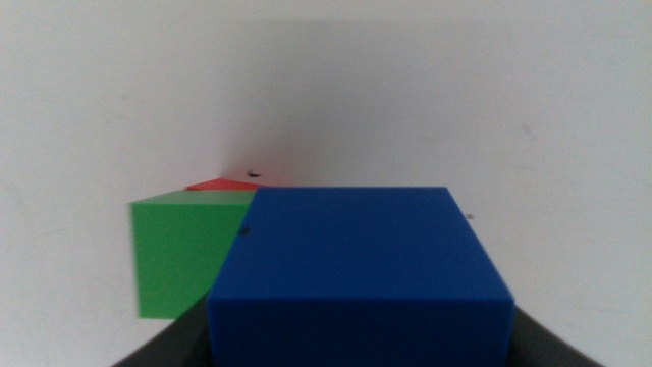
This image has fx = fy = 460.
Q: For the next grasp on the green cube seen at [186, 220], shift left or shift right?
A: left
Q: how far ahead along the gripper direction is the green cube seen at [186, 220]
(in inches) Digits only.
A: 2.4
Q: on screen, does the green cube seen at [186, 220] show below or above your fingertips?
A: above
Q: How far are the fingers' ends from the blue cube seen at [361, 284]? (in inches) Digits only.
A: 1.7
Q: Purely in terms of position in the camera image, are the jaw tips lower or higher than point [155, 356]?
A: higher
